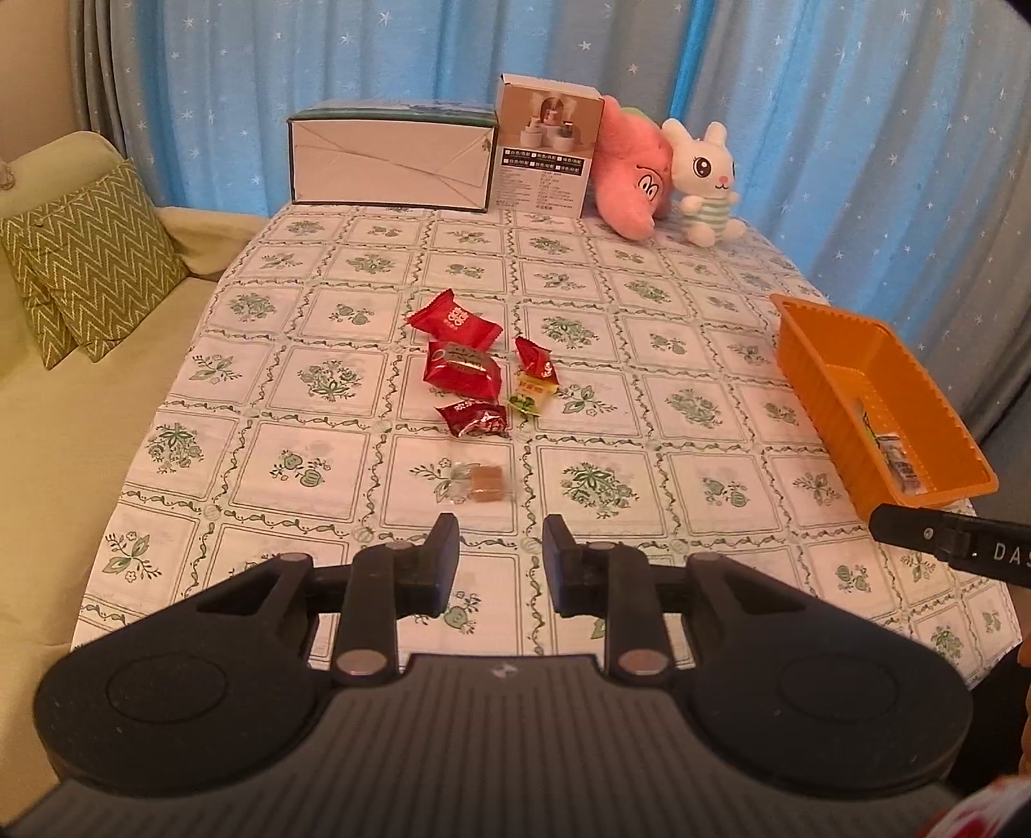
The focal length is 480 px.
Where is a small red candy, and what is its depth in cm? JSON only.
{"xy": [445, 321], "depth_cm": 39.8}
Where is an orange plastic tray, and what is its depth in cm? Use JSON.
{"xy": [839, 359], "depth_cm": 48.4}
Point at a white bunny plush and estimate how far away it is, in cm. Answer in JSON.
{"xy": [703, 164], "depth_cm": 57.6}
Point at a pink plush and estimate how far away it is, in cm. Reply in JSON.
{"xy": [631, 170], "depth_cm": 61.2}
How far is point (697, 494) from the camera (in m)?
0.333
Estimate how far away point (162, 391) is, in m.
0.771
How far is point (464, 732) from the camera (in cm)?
4.8
